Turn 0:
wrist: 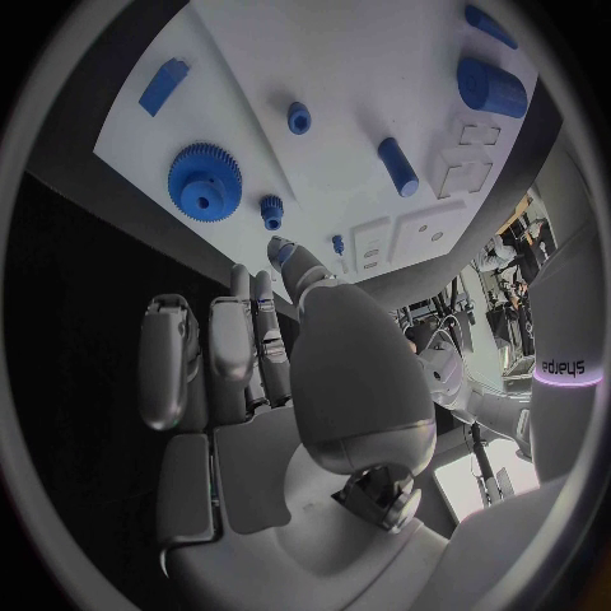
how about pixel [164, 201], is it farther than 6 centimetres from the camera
Yes

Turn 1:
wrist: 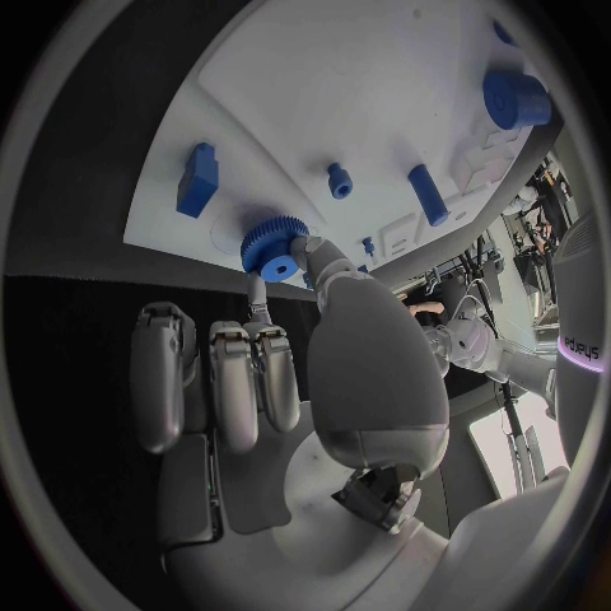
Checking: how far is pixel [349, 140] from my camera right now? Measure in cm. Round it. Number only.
7

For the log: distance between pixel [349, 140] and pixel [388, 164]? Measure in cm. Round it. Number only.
4

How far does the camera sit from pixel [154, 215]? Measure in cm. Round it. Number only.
8

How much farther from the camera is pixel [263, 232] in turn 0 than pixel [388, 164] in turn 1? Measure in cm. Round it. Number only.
9

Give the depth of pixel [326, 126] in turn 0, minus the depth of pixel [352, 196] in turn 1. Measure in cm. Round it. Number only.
-3

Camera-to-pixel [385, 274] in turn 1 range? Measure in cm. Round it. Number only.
44

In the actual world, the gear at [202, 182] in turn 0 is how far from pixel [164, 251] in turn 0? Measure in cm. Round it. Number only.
12

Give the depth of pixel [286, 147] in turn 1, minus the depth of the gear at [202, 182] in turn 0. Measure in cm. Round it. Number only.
-3

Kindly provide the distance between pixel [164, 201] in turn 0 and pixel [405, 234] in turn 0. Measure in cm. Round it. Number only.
28

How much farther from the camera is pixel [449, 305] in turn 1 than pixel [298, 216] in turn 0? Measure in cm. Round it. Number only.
104

